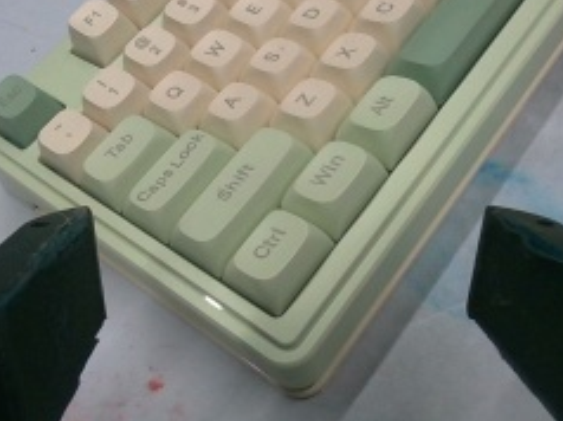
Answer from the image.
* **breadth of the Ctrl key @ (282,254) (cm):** 2.2
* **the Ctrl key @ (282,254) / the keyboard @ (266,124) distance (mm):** 44
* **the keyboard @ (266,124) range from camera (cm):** 14.2
